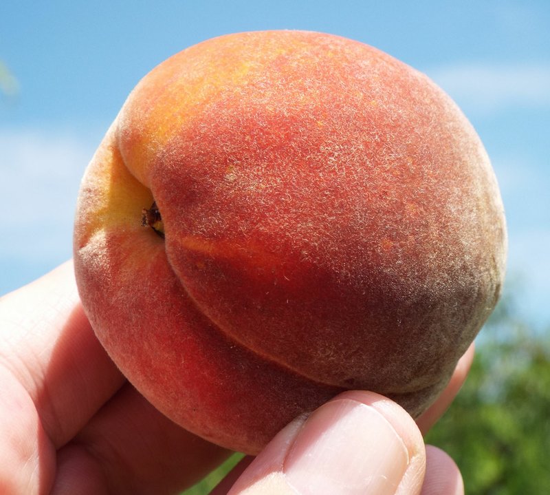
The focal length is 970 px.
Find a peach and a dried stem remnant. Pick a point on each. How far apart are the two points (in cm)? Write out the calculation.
Peach: pixel (287, 234), depth ≈ 14.0 cm
Dried stem remnant: pixel (153, 219), depth ≈ 15.7 cm
Gap in the image plane ≈ 2.1 cm
Depth gap = 15.7 - 14.0 = 1.7 cm
Straight-line distance = √(gap in the image plane² + depth gap²) = √(2.1² + 1.7²) = 2.7 cm
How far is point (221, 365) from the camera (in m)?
0.146
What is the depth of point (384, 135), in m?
0.145
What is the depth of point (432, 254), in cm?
14.6
